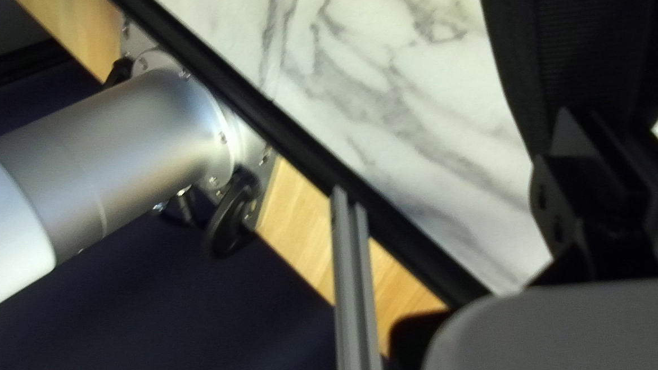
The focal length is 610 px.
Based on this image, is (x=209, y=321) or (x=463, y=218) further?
(x=209, y=321)

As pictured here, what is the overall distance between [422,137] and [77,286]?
537mm

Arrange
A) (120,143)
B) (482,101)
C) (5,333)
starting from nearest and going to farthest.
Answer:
1. (482,101)
2. (120,143)
3. (5,333)

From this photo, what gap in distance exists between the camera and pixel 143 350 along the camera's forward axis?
0.700 m

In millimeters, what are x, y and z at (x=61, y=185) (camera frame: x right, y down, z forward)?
(-172, 0, 398)

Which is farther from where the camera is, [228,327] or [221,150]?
[228,327]

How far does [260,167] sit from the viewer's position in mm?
474

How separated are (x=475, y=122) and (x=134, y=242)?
571 mm

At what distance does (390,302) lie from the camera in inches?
17.79

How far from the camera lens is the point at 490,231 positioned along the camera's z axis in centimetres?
34.5

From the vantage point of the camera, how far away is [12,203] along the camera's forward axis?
380 mm

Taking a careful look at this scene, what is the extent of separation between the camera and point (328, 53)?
360 mm

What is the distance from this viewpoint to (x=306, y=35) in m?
0.365

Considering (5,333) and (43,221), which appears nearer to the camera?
(43,221)

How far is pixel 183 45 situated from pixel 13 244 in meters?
0.187

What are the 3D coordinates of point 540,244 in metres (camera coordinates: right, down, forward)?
(0.113, 0.032, 0.325)

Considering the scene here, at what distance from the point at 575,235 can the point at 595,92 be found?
0.151ft

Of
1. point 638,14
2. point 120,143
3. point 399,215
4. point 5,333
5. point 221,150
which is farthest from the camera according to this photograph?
point 5,333

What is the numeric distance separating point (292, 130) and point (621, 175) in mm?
310

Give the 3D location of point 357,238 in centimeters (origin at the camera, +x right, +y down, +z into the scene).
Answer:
(1.8, 3.3, 37.9)

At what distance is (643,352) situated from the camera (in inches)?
2.70

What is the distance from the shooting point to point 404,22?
0.310 metres
